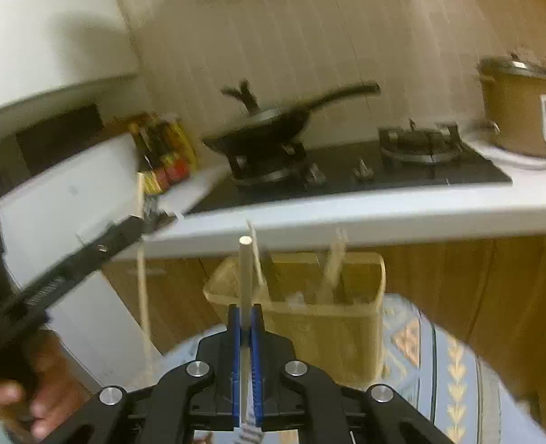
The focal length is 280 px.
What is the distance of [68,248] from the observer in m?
0.624

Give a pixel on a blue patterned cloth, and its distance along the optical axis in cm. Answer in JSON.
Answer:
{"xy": [448, 382], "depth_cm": 23.6}

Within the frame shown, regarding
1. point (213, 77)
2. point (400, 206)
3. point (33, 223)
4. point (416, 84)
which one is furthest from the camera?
point (213, 77)

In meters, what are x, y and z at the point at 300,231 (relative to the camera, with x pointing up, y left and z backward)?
(-0.015, -0.046, -0.455)

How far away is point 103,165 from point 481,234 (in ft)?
3.277

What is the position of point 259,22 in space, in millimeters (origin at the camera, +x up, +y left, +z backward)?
(697, 25, -784)

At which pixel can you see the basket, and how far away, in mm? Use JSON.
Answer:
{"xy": [336, 328], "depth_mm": 232}

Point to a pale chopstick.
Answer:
[244,265]

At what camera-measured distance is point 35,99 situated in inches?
21.59

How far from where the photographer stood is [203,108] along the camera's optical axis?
3.282 ft

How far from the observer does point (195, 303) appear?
66.1 cm

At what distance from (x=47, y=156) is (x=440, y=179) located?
130.6 centimetres

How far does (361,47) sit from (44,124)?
4.079 ft

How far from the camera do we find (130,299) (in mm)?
748

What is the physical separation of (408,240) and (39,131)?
4.226 feet

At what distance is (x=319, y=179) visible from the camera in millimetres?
551

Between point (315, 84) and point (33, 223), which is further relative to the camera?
point (315, 84)

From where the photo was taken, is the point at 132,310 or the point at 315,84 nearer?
the point at 132,310

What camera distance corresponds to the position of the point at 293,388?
2.86 inches

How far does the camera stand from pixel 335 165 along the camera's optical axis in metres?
0.650
